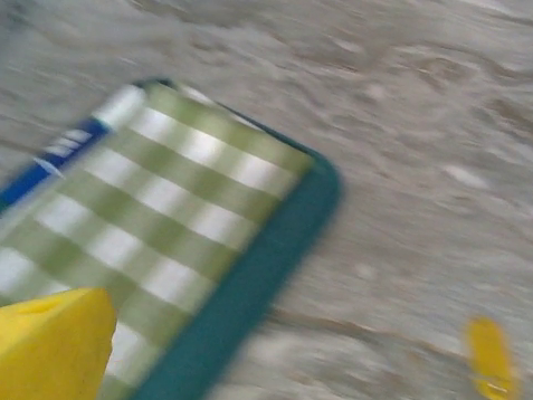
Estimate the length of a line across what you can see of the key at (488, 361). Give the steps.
True size ≈ 2.6 cm
Edges: (471, 366), (511, 356)
Size in the image = √((511 - 471)² + (366 - 356)²) = 41 px
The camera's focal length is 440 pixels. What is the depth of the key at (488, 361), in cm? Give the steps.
Depth = focal length × true size / size in the image = 440 × 2.6 / 41 = 27.9 cm
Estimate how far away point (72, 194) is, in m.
0.324
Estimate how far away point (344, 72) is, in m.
0.419
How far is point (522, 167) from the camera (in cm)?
35.3
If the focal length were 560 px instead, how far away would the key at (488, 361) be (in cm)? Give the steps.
Depth = focal length × true size / size in the image = 560 × 2.6 / 41 = 35.5 cm
